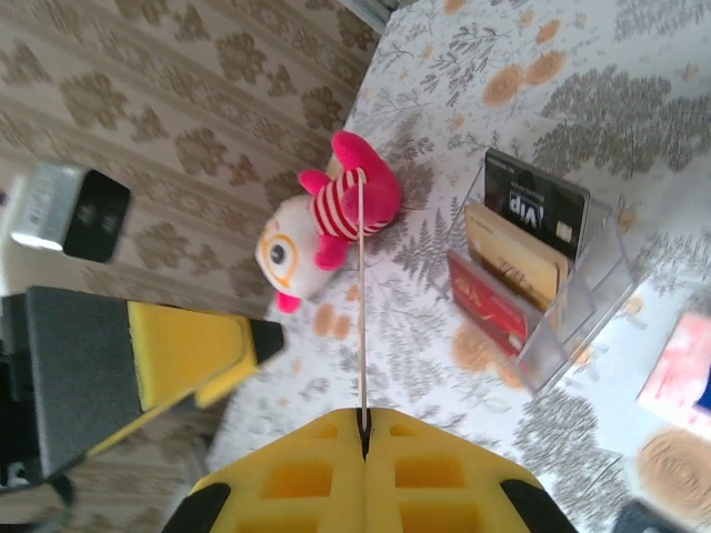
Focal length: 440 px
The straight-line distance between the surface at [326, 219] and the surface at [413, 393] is 19.3 cm.
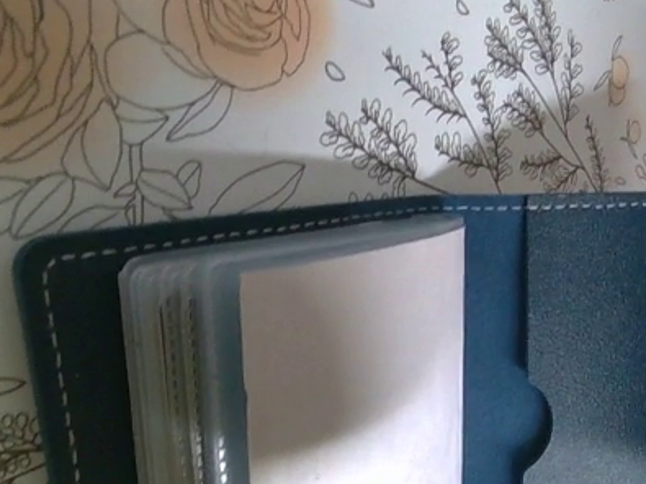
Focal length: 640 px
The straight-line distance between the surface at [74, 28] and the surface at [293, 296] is 4.8 cm.
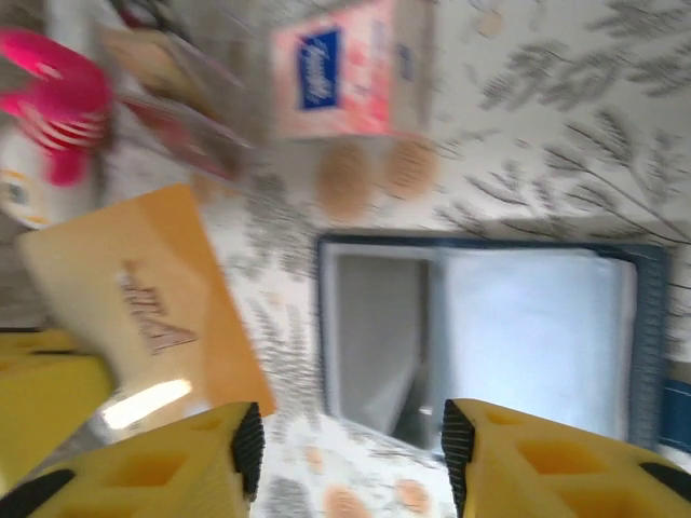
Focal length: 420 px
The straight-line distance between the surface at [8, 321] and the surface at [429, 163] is 64.4 cm.
